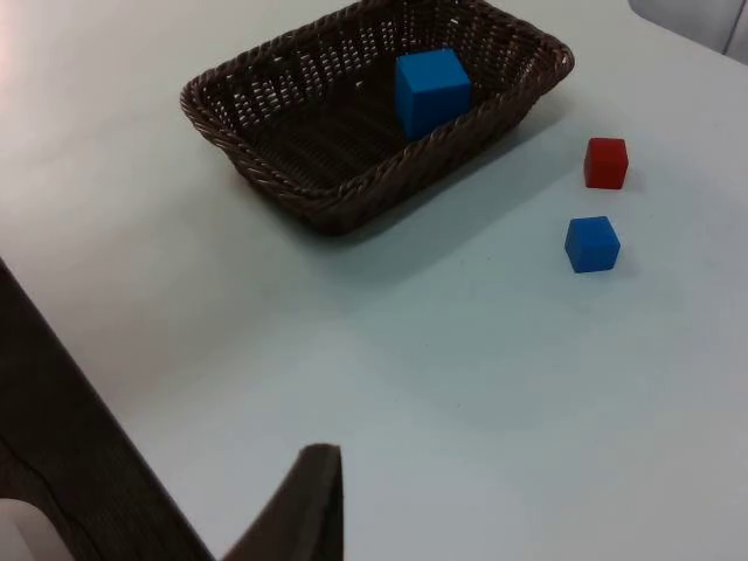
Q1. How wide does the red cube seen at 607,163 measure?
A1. Just about 1.3 inches.

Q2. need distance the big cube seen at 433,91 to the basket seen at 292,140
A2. Around 5.1 inches.

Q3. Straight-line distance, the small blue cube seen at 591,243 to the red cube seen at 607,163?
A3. My estimate is 3.8 inches.

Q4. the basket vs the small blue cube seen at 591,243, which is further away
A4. The basket.

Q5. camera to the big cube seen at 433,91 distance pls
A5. Around 22.5 inches.

